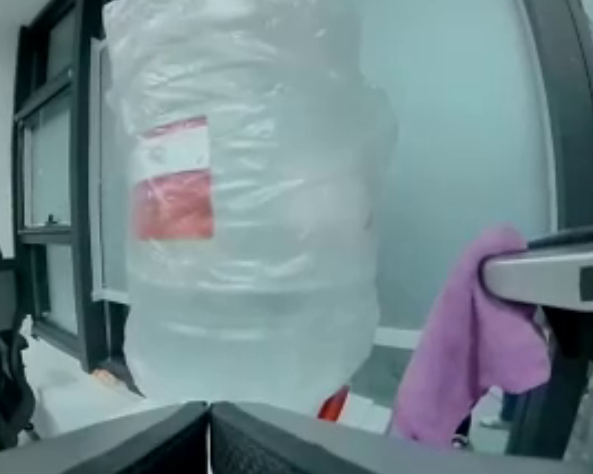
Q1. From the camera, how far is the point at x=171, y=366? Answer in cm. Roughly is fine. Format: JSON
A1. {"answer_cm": 27}

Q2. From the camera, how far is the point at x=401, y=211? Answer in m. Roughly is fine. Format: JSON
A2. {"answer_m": 0.82}

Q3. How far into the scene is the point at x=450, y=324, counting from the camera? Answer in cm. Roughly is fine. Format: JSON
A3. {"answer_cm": 21}

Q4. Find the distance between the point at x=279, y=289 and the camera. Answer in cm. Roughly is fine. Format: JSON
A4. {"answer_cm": 25}

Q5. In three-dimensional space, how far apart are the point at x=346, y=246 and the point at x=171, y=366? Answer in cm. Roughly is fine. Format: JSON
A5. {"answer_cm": 19}

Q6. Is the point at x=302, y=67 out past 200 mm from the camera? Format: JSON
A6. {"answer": true}

